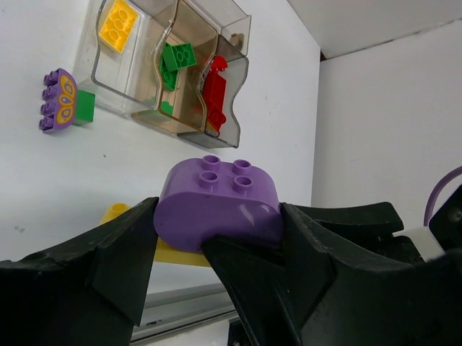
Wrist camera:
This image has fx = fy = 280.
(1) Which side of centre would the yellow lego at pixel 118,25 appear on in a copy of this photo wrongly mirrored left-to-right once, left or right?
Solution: right
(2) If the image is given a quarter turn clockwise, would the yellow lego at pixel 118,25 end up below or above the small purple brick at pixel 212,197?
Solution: above
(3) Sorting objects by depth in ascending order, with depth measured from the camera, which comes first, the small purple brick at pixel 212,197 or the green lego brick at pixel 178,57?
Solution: the small purple brick
